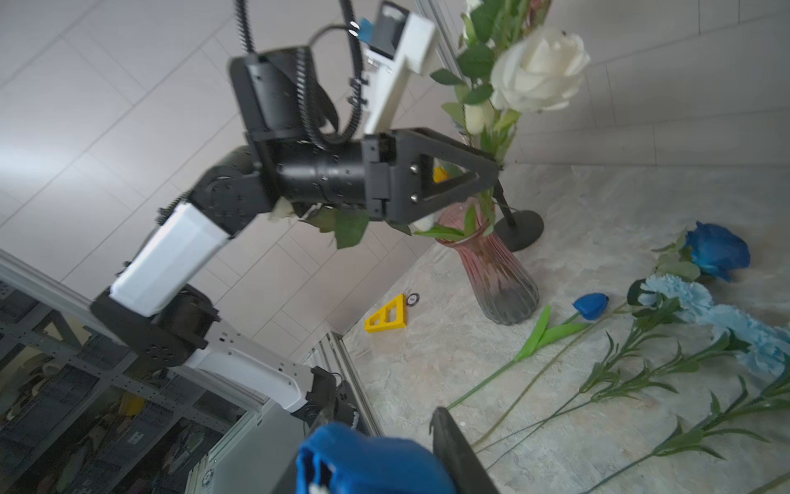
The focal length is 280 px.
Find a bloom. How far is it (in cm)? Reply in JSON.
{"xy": [536, 74], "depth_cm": 24.3}
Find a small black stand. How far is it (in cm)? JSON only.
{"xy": [519, 229], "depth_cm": 63.4}
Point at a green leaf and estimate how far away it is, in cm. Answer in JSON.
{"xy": [481, 93], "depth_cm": 29.7}
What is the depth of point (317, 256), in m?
0.793
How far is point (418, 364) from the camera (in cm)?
58.5
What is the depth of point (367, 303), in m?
0.896
